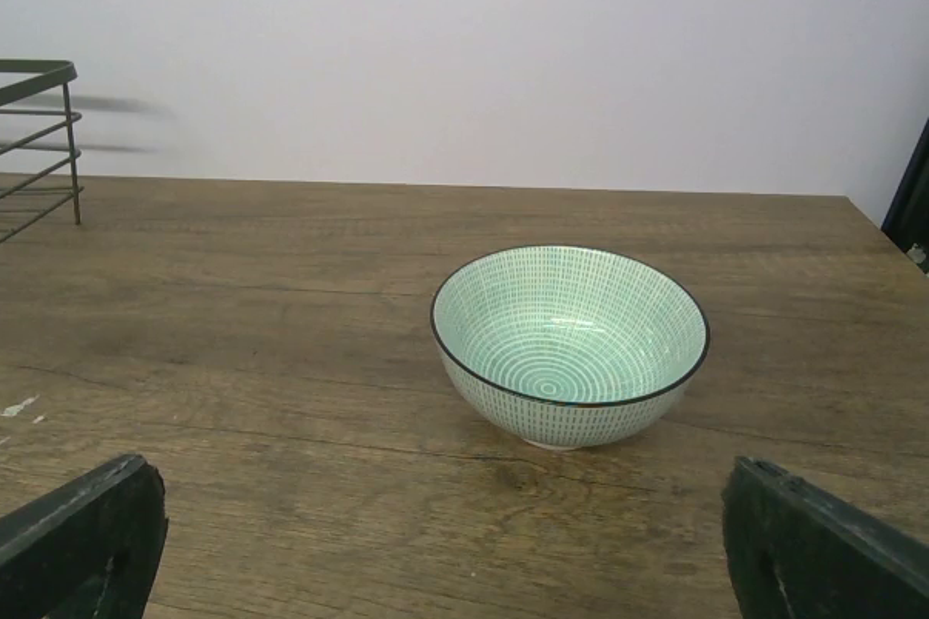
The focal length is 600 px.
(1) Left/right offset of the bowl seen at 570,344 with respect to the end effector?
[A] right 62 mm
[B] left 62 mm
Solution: A
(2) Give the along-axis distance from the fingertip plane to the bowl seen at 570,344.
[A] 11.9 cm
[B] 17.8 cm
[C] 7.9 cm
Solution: B
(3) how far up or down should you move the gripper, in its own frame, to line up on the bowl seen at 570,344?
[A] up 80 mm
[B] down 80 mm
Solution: B
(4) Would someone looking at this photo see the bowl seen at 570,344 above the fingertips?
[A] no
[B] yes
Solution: B
